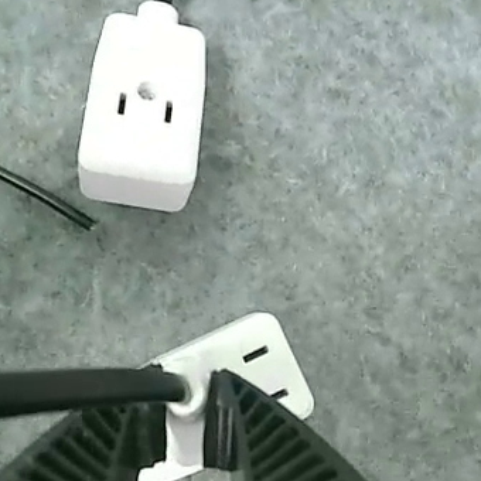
**Question:** If you measured the white plug at (140, 136) with a tape, what would you get along its longest side? Reply in plain English.
**Answer:** A ruler laid along the white plug at (140, 136) would read about 58 mm.

**Question:** Give me the width of the white plug at (140, 136), please. Reply in plain English.
**Answer:** The breadth of the white plug at (140, 136) is about 30 mm.

**Question:** Give me the range from the camera to the white plug at (140, 136). Reply in plain English.
**Answer:** The white plug at (140, 136) has a depth from the camera of 167 mm.

